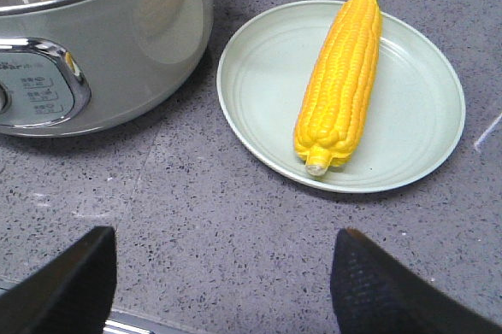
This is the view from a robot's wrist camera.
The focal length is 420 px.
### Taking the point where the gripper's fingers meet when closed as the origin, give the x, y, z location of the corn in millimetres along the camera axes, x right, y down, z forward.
(70, -51, 176)

